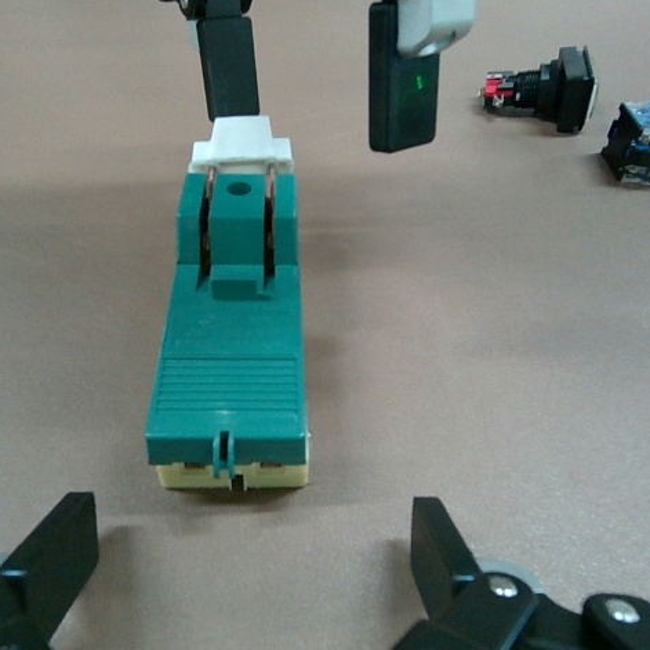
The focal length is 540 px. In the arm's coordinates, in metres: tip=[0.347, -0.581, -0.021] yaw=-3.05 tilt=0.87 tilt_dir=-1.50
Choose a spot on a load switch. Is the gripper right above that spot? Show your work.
Load switch: at (232, 360)
Where the gripper would land: (255, 526)
Offset right in the picture ≈ -0.007 m
Offset up in the picture ≈ 0.033 m
Picture right, in the arm's axes = (cos(yaw), sin(yaw)) = (cos(-3.05), sin(-3.05)) = (-0.996, -0.091)
Picture up, in the arm's axes = (-sin(yaw), cos(yaw)) = (0.091, -0.996)
Move = offset right * picture right + offset up * picture up = -0.007 * (-0.996, -0.091) + 0.033 * (0.091, -0.996) = (0.010, -0.032) m
Target = tip + move = (0.347, -0.581) + (0.010, -0.032) = (0.357, -0.613) m
Length of the move = sqrt(0.010^2 + (-0.032)^2) = 0.034 m
Lined up (within 0.02 m)? 0.034 >= 0.02, so no
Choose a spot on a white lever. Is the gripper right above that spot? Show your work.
White lever: at (240, 141)
Where the gripper would land: (255, 526)
Offset right in the picture ≈ -0.008 m
Offset up in the picture ≈ 0.125 m
Picture right, in the arm's axes = (cos(yaw), sin(yaw)) = (cos(-3.05), sin(-3.05)) = (-0.996, -0.091)
Picture up, in the arm's axes = (-sin(yaw), cos(yaw)) = (0.091, -0.996)
Move = offset right * picture right + offset up * picture up = -0.008 * (-0.996, -0.091) + 0.125 * (0.091, -0.996) = (0.019, -0.124) m
Target = tip + move = (0.347, -0.581) + (0.019, -0.124) = (0.366, -0.705) m
Length of the move = sqrt(0.019^2 + (-0.124)^2) = 0.125 m
Lined up (within 0.02 m)? 0.125 >= 0.02, so no
